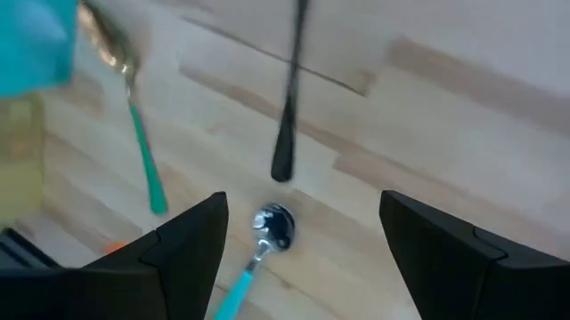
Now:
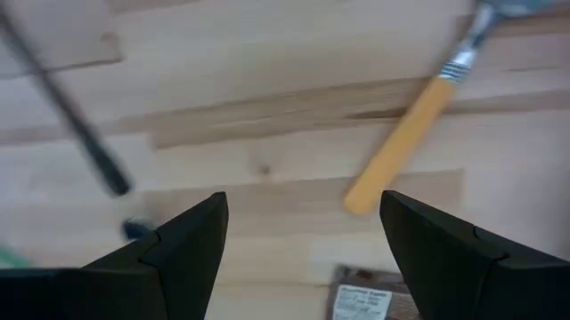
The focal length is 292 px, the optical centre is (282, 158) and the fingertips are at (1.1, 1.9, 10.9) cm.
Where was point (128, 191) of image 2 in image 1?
[284, 181]
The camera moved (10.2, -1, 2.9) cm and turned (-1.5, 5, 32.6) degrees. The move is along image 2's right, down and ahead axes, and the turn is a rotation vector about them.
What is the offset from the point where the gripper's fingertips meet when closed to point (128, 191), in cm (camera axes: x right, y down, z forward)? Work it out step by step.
Match in image 1: (284, 181)
Lens distortion: small
Corrected for the turn = (284, 181) rotated by (1.5, -5, -32.6) degrees = (270, 176)
Disparity in x = 270 - 128 = 142 px
Pixels from centre = 270 - 282 = -12 px
Depth = (focal length × move right - pixels from centre × move ahead) / disparity = (292 × 10.2 - (-12) × 2.9) / 142 = (2978.4 - (-34.8)) / 142 = 3013.2 / 142 = 21.2 cm
Right of the camera = (x - centre x) × depth / focal length = (128 - 282) × 21.2 / 292 = -11.2 cm
Down from the camera = (y - centre y) × depth / focal length = (191 - 158) × 21.2 / 292 = 2.4 cm
Offset = (right, down, depth) - fingertips = (-11.2, 2.4, 21.2) - (1.1, 1.9, 10.9) = (-12.3, 0.5, 10.3) cm
Would closing now pinch that exact spot? no
